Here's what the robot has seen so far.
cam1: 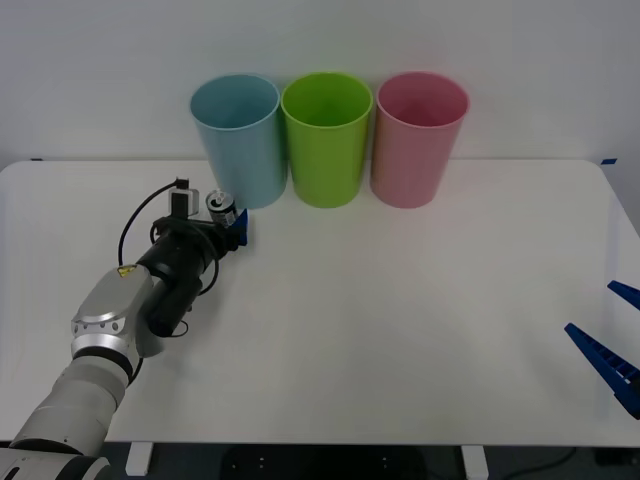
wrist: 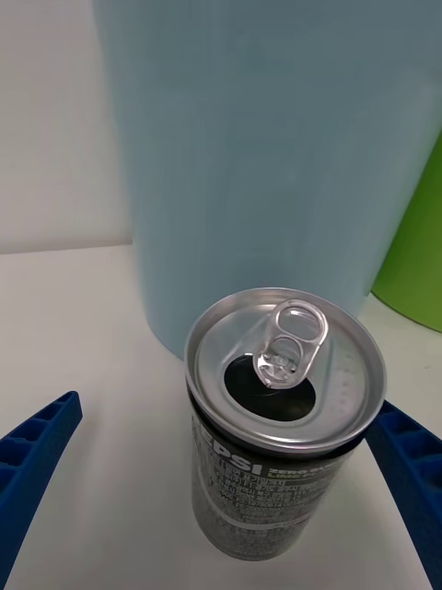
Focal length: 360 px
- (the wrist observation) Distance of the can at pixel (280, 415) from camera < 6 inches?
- yes
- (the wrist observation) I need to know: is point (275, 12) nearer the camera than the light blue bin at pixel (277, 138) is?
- yes
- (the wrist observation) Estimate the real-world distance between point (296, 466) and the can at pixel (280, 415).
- ~0.5 inches
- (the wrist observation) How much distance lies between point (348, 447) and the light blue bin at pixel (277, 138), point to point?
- ~3.7 inches
